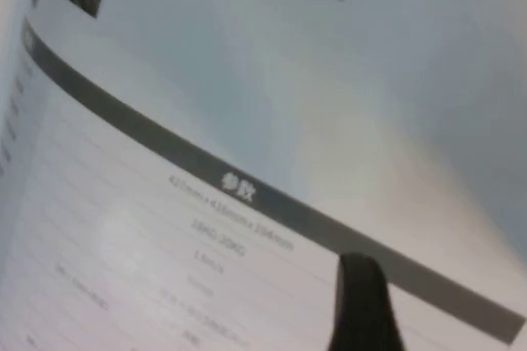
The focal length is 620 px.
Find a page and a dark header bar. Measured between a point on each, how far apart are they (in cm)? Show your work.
Page: pixel (281, 73), depth ≈ 15.5 cm
Dark header bar: pixel (469, 307), depth ≈ 14.8 cm
Gap across the image ≈ 7.1 cm
Depth gap = 15.5 - 14.8 = 0.7 cm
Straight-line distance = √(gap across the image² + depth gap²) = √(7.1² + 0.7²) = 7.1 cm
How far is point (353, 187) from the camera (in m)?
0.153
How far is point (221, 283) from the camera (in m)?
0.174
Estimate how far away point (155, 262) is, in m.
0.181
